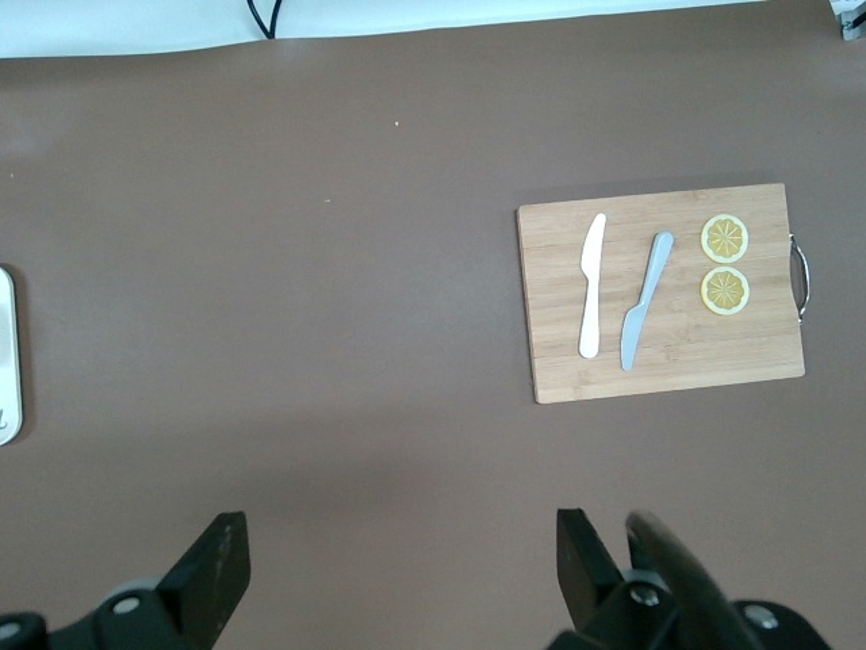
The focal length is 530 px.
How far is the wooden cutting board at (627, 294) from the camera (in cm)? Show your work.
Actual size ≈ 32.6 cm
Opposite edges: (527, 305), (789, 278)
Size in pixels = sqrt((789 - 527)^2 + (305 - 278)^2) = 263 px
Depth = focal length * actual size / size in pixels = 530 * 32.6 / 263 = 65.7 cm
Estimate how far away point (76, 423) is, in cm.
62.6
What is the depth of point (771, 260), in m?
0.64
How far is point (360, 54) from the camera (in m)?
0.64
